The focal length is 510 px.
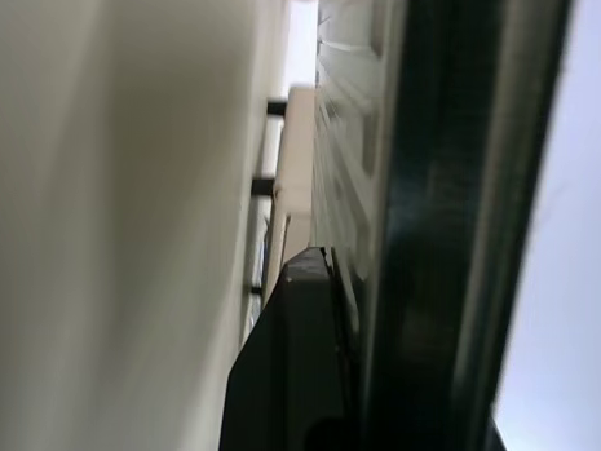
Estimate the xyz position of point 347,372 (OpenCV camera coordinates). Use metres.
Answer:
(0.006, 0.018, 0.062)

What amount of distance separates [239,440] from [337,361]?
0.015m

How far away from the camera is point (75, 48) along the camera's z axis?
7.3 cm

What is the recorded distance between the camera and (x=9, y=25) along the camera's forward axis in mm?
55

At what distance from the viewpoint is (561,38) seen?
4.5 cm

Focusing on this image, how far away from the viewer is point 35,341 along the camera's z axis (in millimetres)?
70

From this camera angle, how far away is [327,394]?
60mm

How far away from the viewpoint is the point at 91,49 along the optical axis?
7.7 cm

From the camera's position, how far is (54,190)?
72mm

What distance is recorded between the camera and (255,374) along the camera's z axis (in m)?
0.065

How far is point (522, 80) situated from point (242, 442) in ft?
0.160

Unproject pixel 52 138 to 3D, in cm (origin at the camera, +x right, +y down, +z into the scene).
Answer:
(-3.4, -1.2, 6.9)

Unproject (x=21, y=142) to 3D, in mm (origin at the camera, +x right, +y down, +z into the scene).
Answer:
(-35, -10, 62)

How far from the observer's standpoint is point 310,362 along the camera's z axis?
0.207ft
